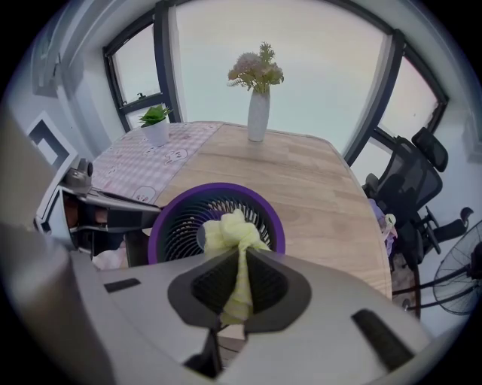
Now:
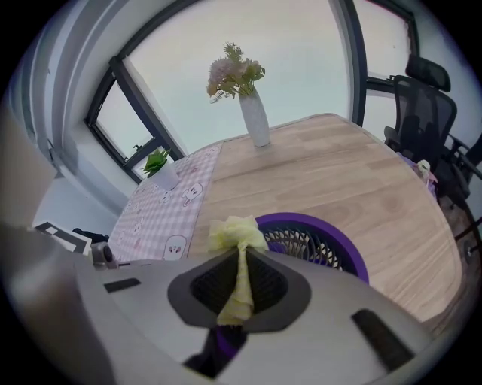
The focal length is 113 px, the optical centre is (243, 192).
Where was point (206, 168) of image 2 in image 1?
[198, 139]
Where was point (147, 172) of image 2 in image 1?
[143, 122]
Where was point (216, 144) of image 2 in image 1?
[215, 123]
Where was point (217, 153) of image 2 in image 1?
[213, 131]
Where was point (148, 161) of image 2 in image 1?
[148, 112]
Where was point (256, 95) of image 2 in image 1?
[267, 97]
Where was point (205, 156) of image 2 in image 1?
[201, 129]
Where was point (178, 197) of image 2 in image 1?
[161, 155]
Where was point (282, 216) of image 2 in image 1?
[239, 188]
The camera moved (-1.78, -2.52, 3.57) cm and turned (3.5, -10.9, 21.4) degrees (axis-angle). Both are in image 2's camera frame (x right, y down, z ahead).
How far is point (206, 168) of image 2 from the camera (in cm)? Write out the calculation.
Match in image 1: (198, 139)
Lens distortion: too large to triangulate
Estimated depth ≈ 42.9 cm
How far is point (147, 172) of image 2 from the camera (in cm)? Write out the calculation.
Match in image 1: (143, 122)
Lens distortion: too large to triangulate
Estimated depth ≈ 35.2 cm
